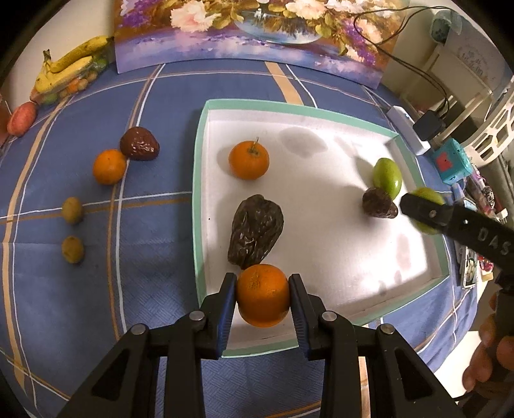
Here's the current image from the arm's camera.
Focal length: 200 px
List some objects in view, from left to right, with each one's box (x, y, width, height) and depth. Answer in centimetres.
1. brown dried date: [120, 126, 40, 34]; 14.8 cm
2. white tray: [192, 99, 257, 258]; 17.3 cm
3. black wrinkled dried fruit: [228, 195, 56, 74]; 13.4 cm
4. black wrinkled dried fruit: [362, 187, 36, 32]; 17.0 cm
5. green lime: [373, 158, 29, 42]; 18.6 cm
6. white power strip: [387, 105, 43, 50]; 28.7 cm

